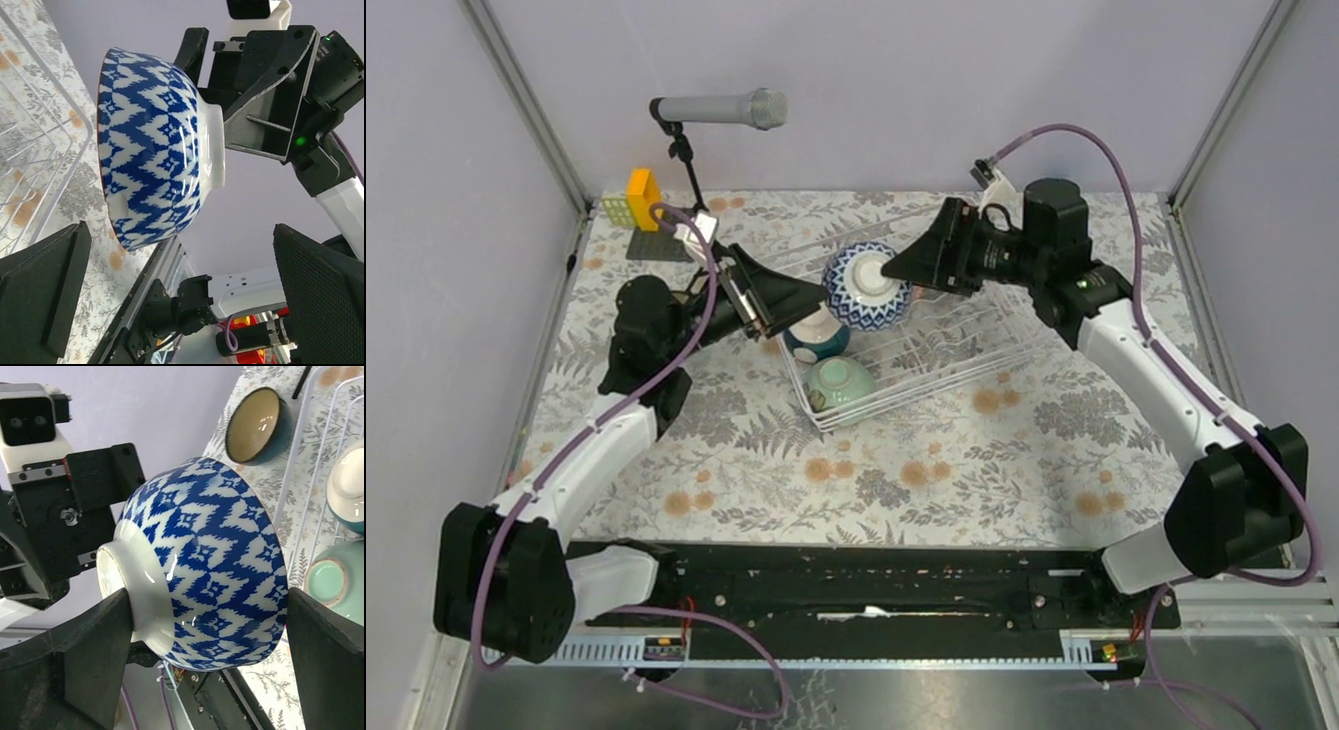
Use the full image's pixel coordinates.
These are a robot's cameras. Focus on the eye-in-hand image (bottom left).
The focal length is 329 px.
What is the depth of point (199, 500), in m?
0.139
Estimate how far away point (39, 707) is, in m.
0.063
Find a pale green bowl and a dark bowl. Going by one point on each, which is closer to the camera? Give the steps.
Pale green bowl: pixel (356, 586), depth ≈ 31.8 cm
Dark bowl: pixel (258, 427), depth ≈ 54.8 cm
Compare the depths: 31.8 < 54.8
Answer: pale green bowl
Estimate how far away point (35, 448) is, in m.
0.272
